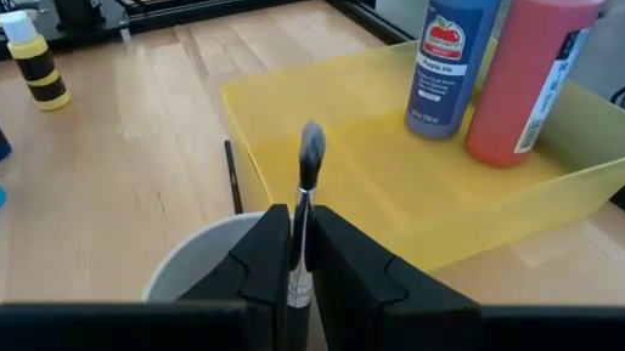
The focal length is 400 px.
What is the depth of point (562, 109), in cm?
30.7
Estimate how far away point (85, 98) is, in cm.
44.1
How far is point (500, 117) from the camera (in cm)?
30.0
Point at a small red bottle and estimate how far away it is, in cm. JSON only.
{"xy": [555, 7], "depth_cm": 24.0}
